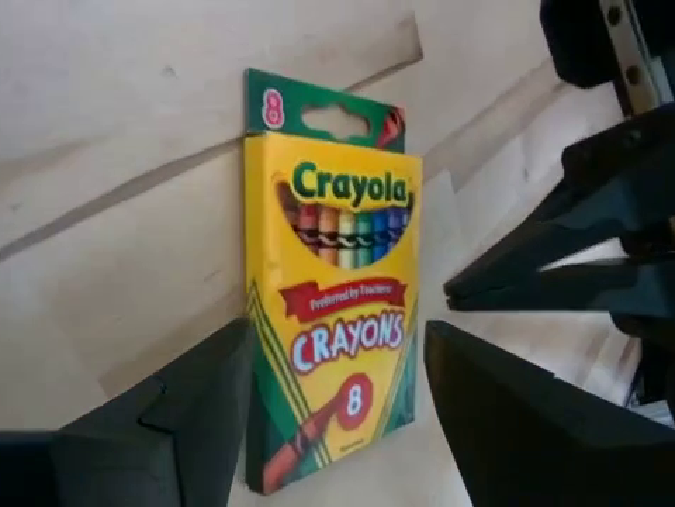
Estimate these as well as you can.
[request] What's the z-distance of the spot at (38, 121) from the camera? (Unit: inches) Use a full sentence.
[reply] The depth of the spot at (38, 121) is 3.4 in.
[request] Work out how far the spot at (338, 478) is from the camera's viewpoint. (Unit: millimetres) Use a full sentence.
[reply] The spot at (338, 478) sits 158 mm from the camera.
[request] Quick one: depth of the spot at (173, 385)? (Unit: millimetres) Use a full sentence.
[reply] The estimated depth of the spot at (173, 385) from the camera is 70 mm.
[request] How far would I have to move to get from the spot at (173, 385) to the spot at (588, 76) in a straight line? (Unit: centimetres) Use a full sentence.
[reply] From the spot at (173, 385) to the spot at (588, 76) it is 18.5 cm.
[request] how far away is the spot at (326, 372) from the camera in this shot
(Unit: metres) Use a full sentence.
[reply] The distance between the lens and the spot at (326, 372) is 0.134 m.
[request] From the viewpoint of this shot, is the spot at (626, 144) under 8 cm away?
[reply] No
